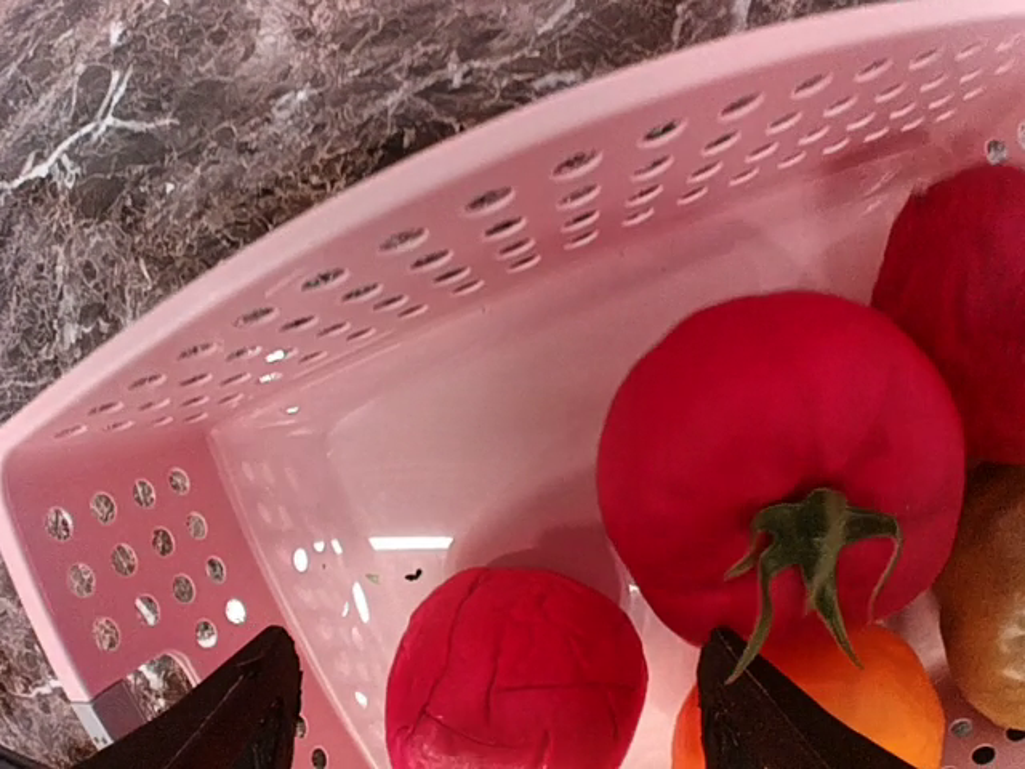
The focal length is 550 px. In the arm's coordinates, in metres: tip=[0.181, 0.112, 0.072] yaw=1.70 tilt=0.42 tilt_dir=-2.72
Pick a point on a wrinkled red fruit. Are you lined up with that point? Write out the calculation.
Wrinkled red fruit: pixel (521, 672)
Going straight down, the gripper lands at: (506, 635)
Gap right in the picture ≈ 0.003 m
Gap up in the picture ≈ -0.006 m
Picture right, in the arm's axes = (cos(yaw), sin(yaw)) = (cos(1.70), sin(1.70)) = (-0.129, 0.992)
Picture up, in the arm's axes = (-sin(yaw), cos(yaw)) = (-0.992, -0.129)
Move = gap right × picture right + gap up × picture up = 0.003 × (-0.129, 0.992) + (-0.006) × (-0.992, -0.129) = (0.006, 0.004) m
Goal = tip + move = (0.181, 0.112) + (0.006, 0.004) = (0.187, 0.116) m
Length of the move = √(0.006² + 0.004²) = 0.007 m
Lined up (within 0.02 m)? 0.007 < 0.02, so yes
